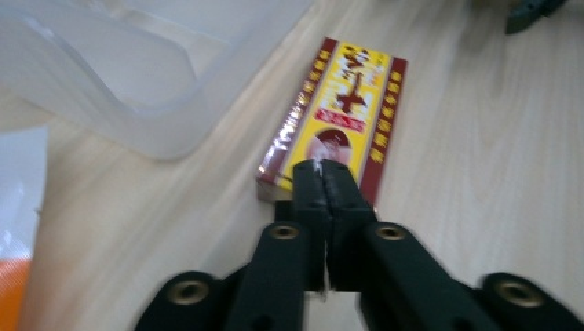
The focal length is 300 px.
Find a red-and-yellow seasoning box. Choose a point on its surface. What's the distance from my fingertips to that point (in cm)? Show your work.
Where the fingertips would meet: pixel (317, 185), depth ~ 11.4 cm
Red-and-yellow seasoning box: pixel (338, 126), depth ~ 16.3 cm
Ahead = object depth - fingertip depth = 16.3 - 11.4 = 4.9 cm
Right of the fingertips ~ 1.5 cm
Down from the fingertips ~ -2.9 cm
Total distance = sqrt(ahead**2 + right**2 + down**2) = sqrt(4.9**2 + 1.5**2 + (-2.9)**2) = 5.9 cm
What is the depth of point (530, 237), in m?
0.164
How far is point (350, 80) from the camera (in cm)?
18.2
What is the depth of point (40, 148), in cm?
13.6
